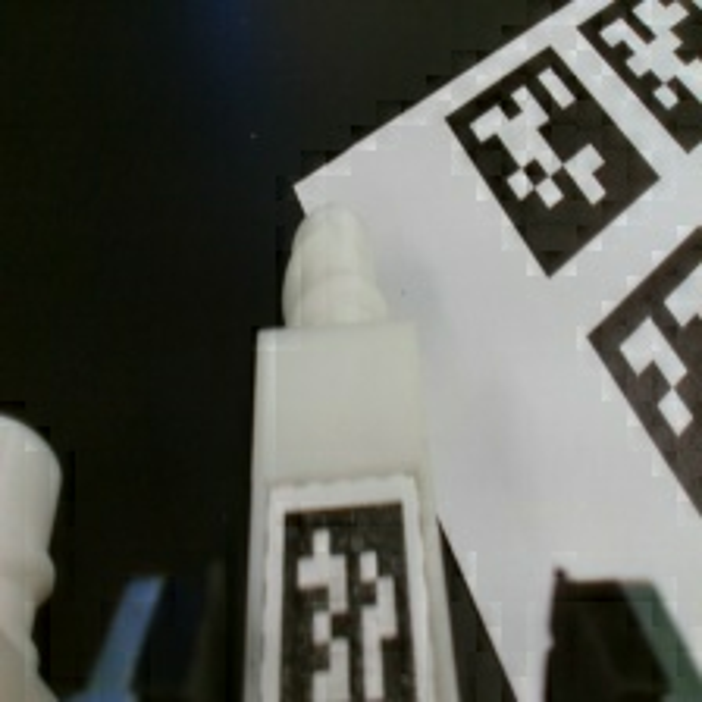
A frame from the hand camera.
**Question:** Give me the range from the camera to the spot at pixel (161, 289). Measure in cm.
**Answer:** about 13.7 cm

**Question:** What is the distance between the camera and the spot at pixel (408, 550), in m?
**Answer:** about 0.078 m

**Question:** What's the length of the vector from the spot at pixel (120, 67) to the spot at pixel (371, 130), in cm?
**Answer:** about 9.0 cm

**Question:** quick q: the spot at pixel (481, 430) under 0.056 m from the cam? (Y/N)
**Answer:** N

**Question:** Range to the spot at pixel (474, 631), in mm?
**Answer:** about 104 mm

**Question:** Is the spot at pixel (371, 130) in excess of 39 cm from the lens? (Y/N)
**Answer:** N

